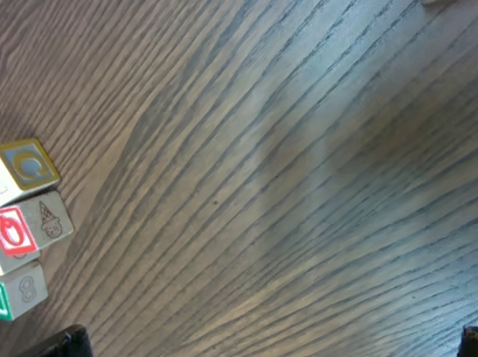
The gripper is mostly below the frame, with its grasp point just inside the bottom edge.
Q: The cream hammer-picture cube located at x=30, y=223 or the pale block located at x=9, y=293 — which is the hand nearer to?
[a] the cream hammer-picture cube [b] the pale block
A: a
